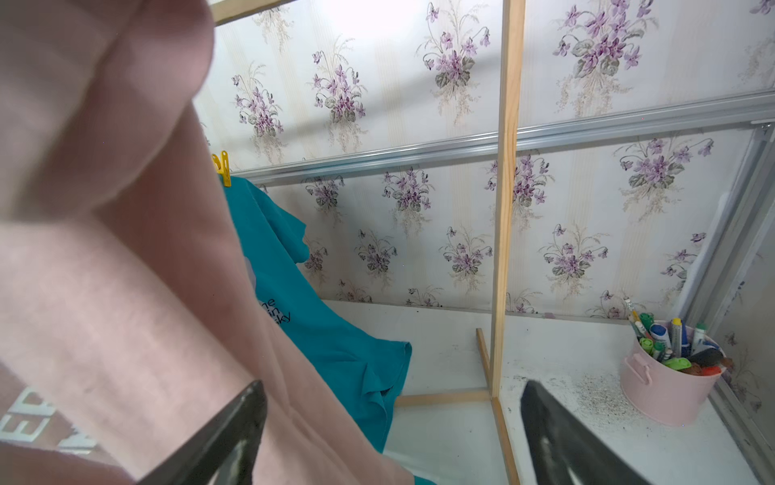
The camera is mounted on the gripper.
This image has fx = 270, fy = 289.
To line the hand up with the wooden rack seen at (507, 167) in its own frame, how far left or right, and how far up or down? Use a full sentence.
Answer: The alignment correction needed for the wooden rack seen at (507, 167) in the gripper's own frame is 12.1 centimetres to the right and 2.4 centimetres up.
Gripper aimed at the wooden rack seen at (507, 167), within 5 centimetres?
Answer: No.
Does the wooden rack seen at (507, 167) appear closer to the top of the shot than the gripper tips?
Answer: Yes.
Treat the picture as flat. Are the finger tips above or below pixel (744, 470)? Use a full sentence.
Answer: The finger tips appear above pixel (744, 470) in the picture.
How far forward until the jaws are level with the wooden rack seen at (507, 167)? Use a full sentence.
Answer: Along the gripper's pointing direction, the wooden rack seen at (507, 167) lies ahead of the fingertips by 22.8 centimetres.
